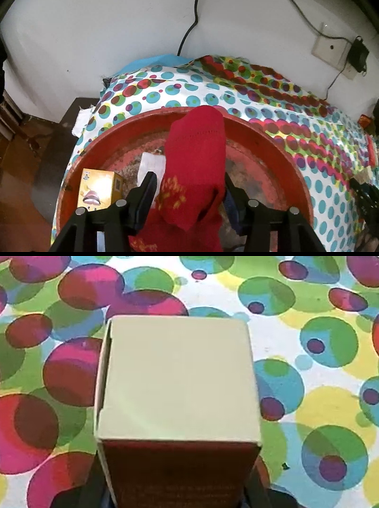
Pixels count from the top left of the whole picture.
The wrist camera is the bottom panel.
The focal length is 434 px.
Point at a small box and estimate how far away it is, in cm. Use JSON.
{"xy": [178, 410], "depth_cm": 7.4}
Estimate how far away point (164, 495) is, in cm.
8.7
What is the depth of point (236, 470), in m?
0.078
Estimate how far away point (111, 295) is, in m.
0.175
